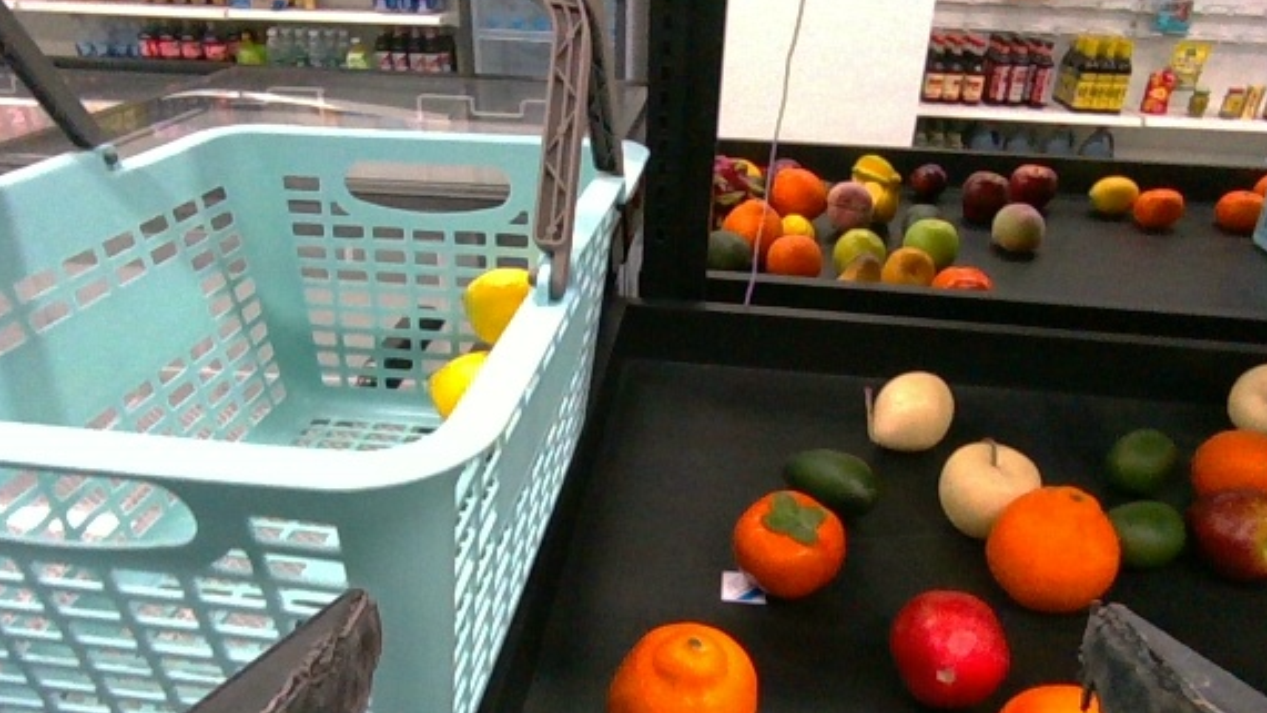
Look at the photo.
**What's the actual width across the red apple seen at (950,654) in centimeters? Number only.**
7.5

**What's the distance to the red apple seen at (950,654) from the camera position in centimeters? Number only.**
55.4

